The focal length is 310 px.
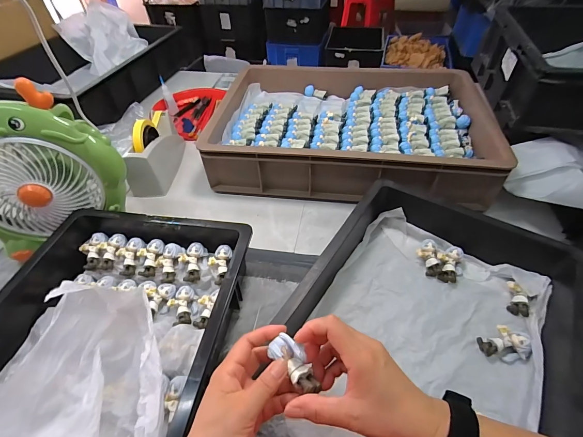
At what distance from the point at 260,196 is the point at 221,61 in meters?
1.107

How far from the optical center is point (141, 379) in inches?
12.62

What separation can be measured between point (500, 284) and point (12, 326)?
2.357ft

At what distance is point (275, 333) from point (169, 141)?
547 mm

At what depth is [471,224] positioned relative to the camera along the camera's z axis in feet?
1.588

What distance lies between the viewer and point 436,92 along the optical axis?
2.454 ft

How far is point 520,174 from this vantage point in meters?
0.550

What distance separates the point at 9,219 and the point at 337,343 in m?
0.539

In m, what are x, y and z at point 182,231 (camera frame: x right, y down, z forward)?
(-0.184, 0.022, 0.514)

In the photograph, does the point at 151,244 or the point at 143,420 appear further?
the point at 151,244

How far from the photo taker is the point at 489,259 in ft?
1.572

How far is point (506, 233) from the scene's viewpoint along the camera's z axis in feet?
1.495

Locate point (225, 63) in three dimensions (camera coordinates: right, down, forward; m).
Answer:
(-0.314, -0.740, 1.458)

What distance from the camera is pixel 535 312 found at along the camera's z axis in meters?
0.415

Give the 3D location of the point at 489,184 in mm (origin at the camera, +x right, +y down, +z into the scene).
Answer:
(353, -60, 547)

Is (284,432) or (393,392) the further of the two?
(284,432)

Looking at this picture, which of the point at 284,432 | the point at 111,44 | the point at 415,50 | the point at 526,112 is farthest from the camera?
the point at 415,50

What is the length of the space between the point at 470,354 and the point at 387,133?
43.5 centimetres

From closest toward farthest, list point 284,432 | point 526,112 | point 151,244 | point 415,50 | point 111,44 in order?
point 284,432, point 151,244, point 526,112, point 111,44, point 415,50

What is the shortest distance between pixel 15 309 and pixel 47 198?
0.166 meters

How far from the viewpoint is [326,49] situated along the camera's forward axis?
1.891 metres

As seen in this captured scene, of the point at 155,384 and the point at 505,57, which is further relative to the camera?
the point at 505,57

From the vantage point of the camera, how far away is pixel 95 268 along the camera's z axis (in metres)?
0.487
